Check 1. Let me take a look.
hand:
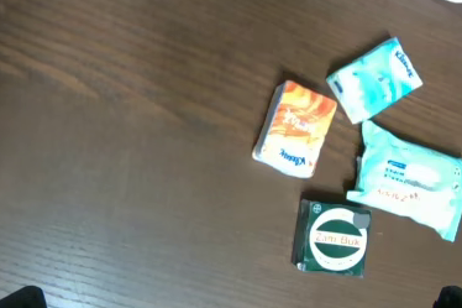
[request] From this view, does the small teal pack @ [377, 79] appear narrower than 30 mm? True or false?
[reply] False.
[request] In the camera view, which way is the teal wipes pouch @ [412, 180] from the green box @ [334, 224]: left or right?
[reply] right
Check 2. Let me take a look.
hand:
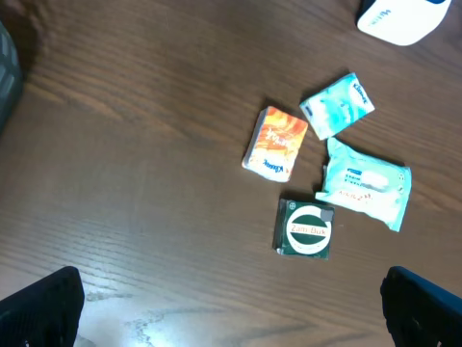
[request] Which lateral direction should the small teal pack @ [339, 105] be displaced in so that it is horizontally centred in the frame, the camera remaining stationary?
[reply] left
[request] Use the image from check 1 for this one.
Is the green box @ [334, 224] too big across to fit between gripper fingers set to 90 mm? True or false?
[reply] False.
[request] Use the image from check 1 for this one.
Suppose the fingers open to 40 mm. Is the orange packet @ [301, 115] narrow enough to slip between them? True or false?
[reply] False.
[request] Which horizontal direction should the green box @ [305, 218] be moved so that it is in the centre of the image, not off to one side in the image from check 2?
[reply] left
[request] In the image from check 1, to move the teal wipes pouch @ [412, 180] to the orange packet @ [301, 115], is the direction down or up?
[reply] up
